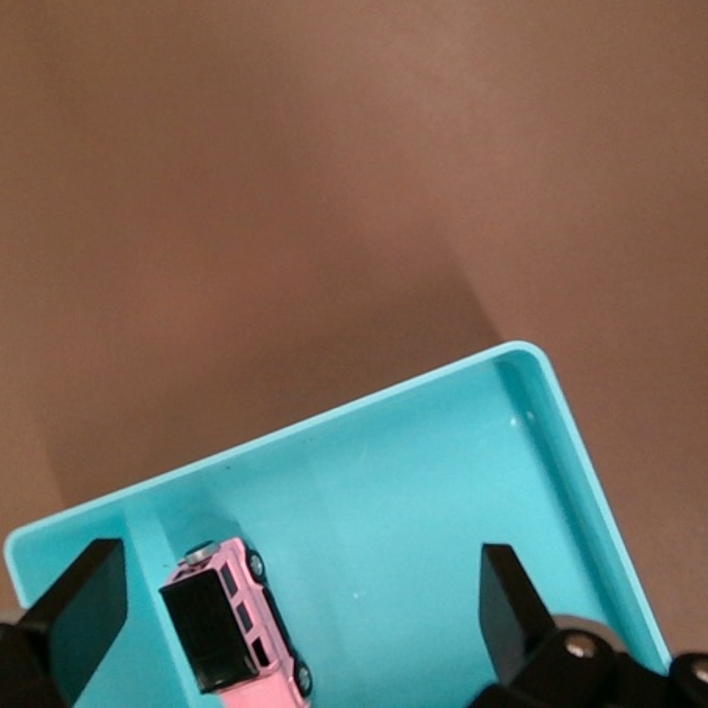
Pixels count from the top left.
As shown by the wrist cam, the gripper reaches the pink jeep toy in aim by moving down.
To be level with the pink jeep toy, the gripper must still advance 0.185 meters.
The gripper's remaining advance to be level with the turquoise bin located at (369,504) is 0.226 meters.
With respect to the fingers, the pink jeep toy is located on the left.
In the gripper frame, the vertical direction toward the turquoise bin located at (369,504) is down.
